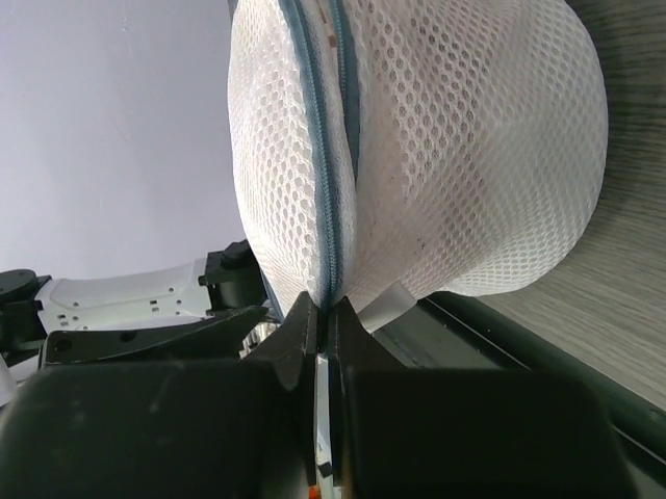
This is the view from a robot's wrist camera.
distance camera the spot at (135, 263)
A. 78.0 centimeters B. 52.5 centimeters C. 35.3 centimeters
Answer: A
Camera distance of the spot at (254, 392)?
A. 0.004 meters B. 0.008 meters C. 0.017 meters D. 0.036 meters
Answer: D
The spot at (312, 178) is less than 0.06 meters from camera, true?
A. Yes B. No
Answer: B
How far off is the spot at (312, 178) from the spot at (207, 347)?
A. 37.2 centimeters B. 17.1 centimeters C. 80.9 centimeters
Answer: B
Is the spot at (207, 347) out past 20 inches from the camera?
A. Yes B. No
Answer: B
